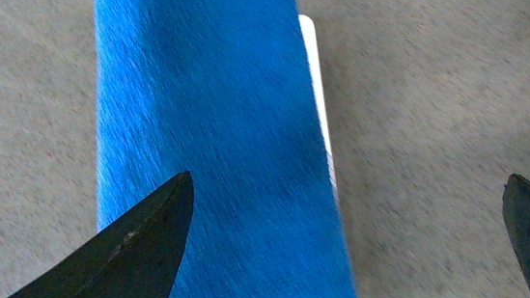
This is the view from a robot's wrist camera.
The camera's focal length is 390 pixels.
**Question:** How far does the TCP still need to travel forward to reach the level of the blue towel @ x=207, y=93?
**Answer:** 71 mm

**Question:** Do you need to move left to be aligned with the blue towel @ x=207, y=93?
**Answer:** Yes

